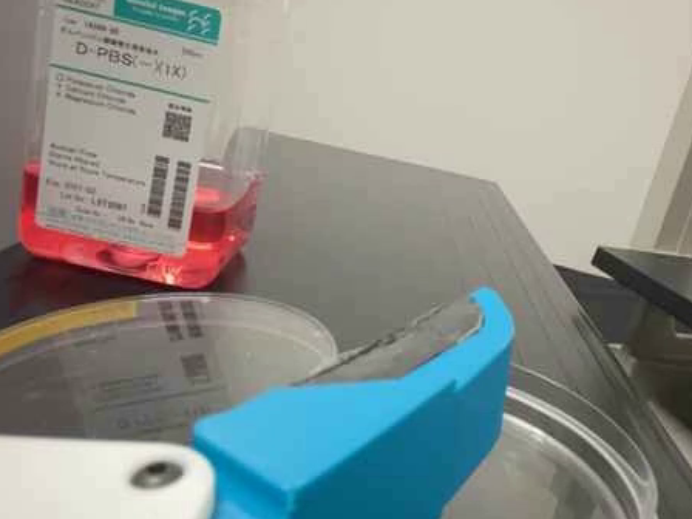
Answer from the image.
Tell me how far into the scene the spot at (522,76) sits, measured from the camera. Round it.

32 inches

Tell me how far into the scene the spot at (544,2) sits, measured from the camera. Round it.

31 inches

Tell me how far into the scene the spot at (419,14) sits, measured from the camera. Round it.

32 inches

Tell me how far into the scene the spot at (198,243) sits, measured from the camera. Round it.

8 inches

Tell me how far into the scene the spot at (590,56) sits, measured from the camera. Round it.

31 inches

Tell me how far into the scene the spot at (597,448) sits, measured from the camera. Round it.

6 inches

